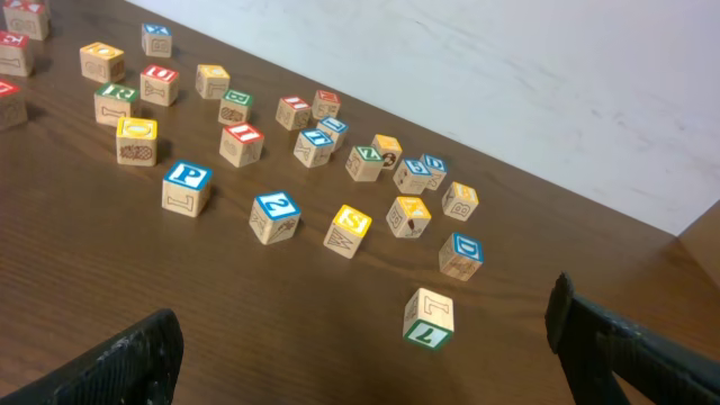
[INFO] the yellow-faced cube at (351, 223) tip-to-tip length: 41 millimetres
[INFO] true width of the yellow-faced cube at (351, 223): 28 millimetres
[INFO] required jaw opening for the pale-sided cube at (276, 209): 45 millimetres
[INFO] real distance the pale-sided cube at (276, 209) to the yellow-faced cube at (351, 223): 66 millimetres
